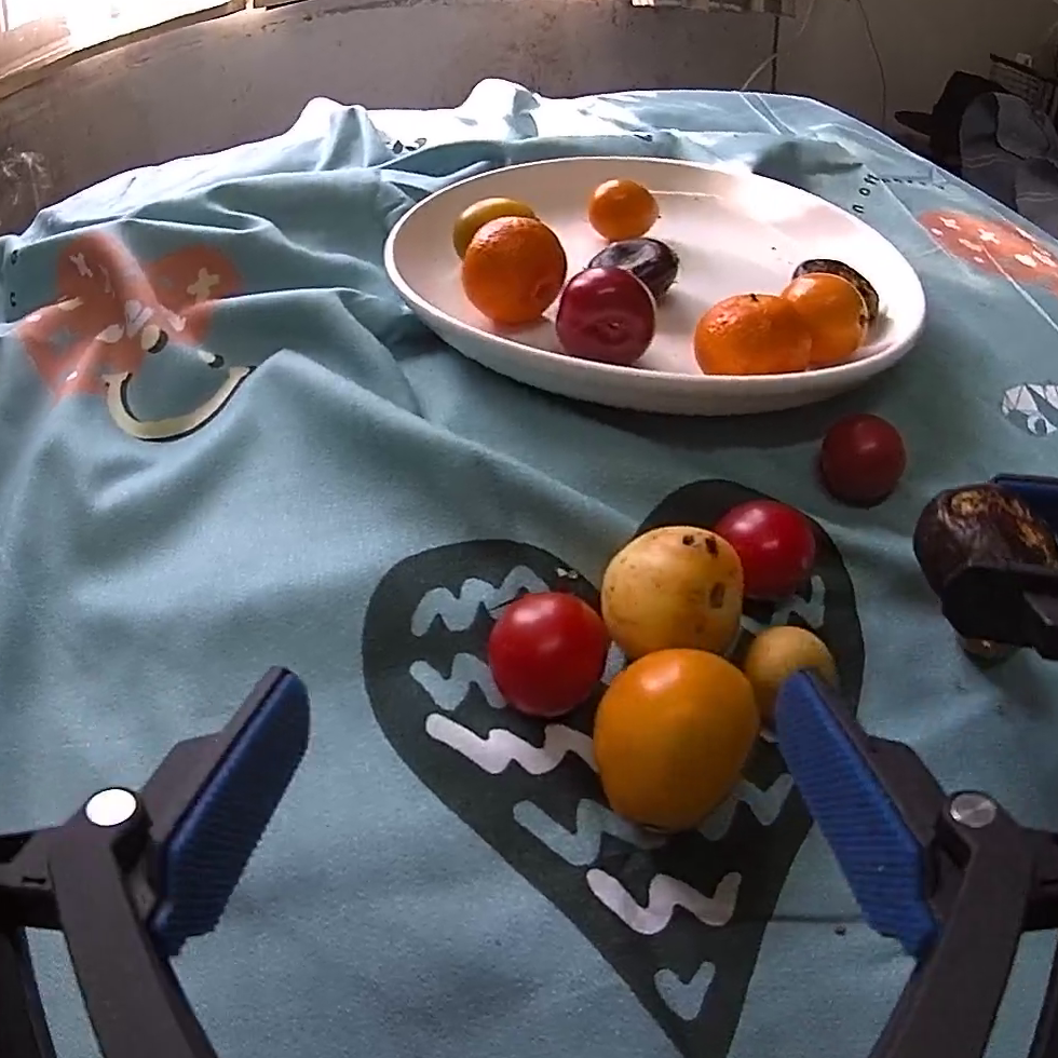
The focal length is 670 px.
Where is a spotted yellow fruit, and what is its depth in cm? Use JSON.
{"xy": [674, 593], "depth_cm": 15.6}
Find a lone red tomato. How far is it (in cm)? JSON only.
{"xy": [863, 455], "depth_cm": 20.6}
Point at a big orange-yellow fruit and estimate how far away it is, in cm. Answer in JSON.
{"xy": [677, 738], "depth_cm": 13.0}
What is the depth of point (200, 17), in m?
0.714
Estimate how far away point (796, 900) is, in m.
0.126
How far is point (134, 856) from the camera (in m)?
0.061
